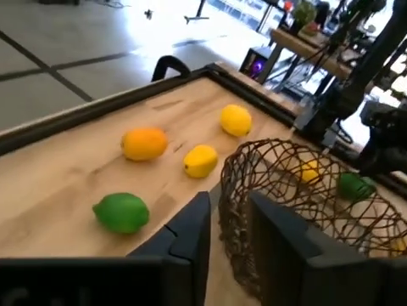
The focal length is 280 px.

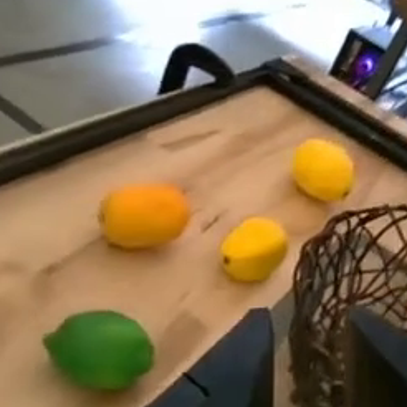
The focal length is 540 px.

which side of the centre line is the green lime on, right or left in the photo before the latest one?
left
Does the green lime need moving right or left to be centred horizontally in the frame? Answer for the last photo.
right
